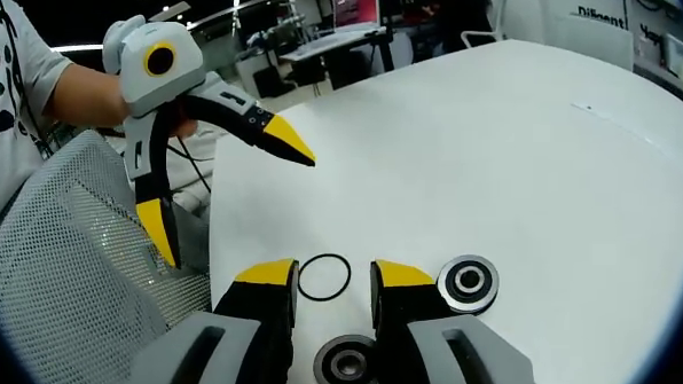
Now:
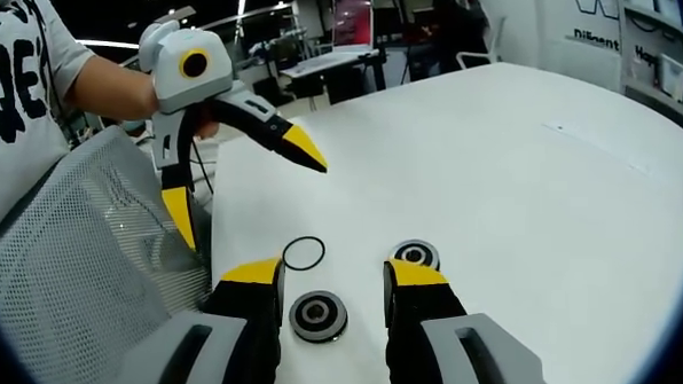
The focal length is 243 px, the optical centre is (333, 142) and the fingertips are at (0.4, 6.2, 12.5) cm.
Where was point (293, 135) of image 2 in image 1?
[275, 127]
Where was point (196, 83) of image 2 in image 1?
[165, 80]
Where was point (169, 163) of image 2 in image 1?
[141, 173]
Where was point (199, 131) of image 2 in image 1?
[176, 131]
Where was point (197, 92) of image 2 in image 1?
[167, 90]
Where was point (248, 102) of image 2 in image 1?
[224, 95]
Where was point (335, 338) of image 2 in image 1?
out of view
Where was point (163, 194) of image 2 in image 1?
[137, 208]
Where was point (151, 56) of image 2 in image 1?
[116, 56]
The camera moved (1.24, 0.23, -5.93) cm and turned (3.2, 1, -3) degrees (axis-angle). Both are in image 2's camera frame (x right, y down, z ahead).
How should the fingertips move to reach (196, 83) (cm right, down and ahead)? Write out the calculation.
In image 1: (165, 80)
Lens distortion: too large to triangulate
Depth ≈ 18.5 cm
Right of the camera ≈ -12.0 cm
Down from the camera ≈ -5.2 cm
Offset = (right, down, depth) - fingertips = (-12.0, -5.2, 18.5) - (0.4, 6.2, 12.5) = (-12.4, -11.4, 6.0) cm
Between the fingers? no
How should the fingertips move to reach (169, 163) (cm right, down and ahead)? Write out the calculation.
In image 1: (141, 173)
Lens distortion: too large to triangulate
Depth ≈ 16.1 cm
Right of the camera ≈ -13.1 cm
Down from the camera ≈ 1.7 cm
Offset = (right, down, depth) - fingertips = (-13.1, 1.7, 16.1) - (0.4, 6.2, 12.5) = (-13.5, -4.5, 3.6) cm
Between the fingers? no
